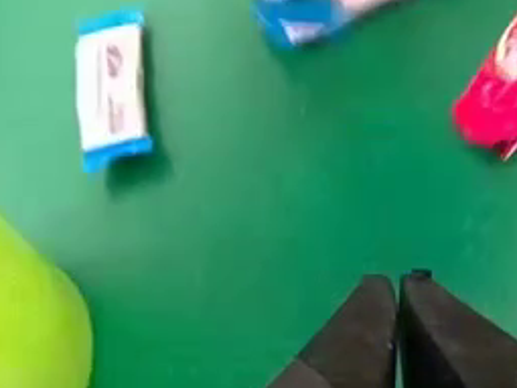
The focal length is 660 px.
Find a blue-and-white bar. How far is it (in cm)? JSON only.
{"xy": [110, 90], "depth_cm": 30.7}
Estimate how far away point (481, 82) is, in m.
0.26
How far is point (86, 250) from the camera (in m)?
0.28
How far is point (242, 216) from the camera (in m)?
0.27
